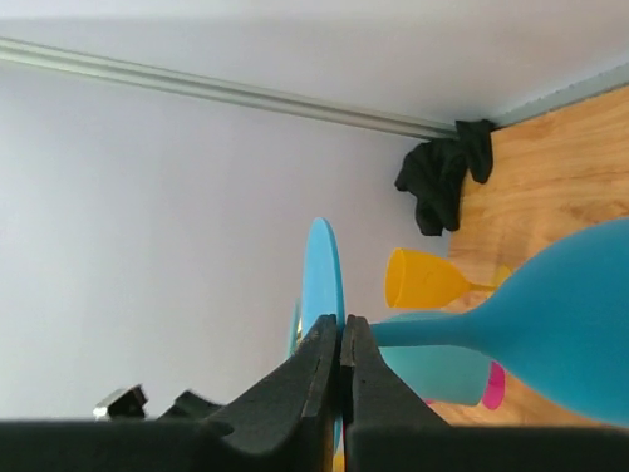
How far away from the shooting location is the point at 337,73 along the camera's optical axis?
0.804m

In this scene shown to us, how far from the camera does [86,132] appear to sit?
0.936 meters

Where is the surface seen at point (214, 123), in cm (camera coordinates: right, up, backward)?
(-17.1, 19.5, -96.5)

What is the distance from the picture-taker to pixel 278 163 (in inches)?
38.68

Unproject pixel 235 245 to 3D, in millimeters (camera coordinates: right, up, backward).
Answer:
(-137, -17, -974)

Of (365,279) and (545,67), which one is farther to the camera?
(365,279)

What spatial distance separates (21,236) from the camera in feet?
3.032

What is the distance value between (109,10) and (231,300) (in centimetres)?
49.3

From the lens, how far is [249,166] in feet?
3.201

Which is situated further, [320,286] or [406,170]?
[406,170]

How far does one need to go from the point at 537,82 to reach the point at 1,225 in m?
0.850

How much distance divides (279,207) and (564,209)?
50.7 cm

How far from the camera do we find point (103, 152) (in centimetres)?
94.0

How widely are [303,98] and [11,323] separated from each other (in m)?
0.613

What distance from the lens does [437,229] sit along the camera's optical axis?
0.966m

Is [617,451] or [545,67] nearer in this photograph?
[617,451]

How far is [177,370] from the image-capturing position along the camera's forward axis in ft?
3.163

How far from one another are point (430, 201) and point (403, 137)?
152 millimetres

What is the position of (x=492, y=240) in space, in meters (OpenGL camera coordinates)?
(0.276, -0.007, -0.811)

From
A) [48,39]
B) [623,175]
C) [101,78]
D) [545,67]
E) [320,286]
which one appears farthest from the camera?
[101,78]

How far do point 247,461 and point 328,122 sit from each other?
3.206 ft

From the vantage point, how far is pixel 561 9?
490 mm

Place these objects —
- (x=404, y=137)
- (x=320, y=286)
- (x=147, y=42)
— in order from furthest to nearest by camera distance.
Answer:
1. (x=404, y=137)
2. (x=147, y=42)
3. (x=320, y=286)
